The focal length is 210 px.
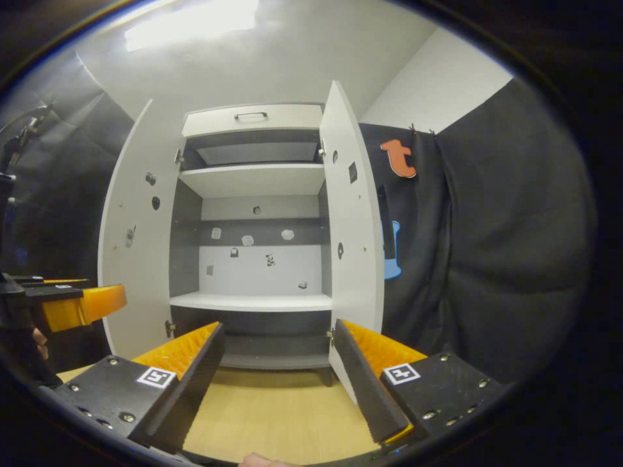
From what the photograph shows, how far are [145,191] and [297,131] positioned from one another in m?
0.493

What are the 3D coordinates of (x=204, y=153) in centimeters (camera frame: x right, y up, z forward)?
(-38.0, 34.3, 63.8)

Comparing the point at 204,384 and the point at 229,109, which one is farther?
the point at 229,109

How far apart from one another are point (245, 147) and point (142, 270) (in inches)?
22.17

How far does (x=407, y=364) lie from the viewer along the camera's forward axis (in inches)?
2.93

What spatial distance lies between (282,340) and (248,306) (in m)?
0.336

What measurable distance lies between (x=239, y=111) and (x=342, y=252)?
612 mm

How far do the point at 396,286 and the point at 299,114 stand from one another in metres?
0.888

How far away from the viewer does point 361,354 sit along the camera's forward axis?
0.321 ft

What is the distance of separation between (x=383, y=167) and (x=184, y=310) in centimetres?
107.5

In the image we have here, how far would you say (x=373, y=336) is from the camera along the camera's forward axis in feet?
0.397

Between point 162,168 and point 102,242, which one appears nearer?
point 102,242

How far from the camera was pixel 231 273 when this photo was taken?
0.730 meters

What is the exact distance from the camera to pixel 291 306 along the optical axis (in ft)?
1.619

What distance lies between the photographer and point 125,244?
28.1cm

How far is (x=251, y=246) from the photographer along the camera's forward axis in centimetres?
76.1

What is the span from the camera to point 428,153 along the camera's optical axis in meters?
0.974

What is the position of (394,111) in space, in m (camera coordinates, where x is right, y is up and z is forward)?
(0.798, 1.214, 1.449)

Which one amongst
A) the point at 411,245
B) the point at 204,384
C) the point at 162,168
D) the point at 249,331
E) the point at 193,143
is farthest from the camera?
the point at 411,245

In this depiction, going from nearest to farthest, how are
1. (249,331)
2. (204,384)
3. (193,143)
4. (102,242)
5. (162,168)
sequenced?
1. (204,384)
2. (102,242)
3. (162,168)
4. (193,143)
5. (249,331)

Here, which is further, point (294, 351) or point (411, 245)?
point (411, 245)

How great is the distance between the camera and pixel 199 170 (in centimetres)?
51.8

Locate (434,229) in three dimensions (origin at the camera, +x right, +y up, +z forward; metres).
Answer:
(0.609, 0.023, 0.895)
